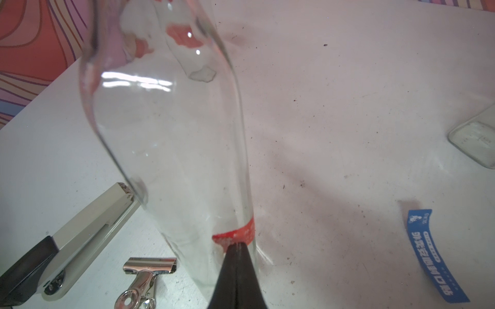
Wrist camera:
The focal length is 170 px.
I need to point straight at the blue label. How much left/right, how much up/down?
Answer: Right by 18.8cm, down by 7.6cm
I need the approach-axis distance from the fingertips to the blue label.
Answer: Approx. 4.8cm
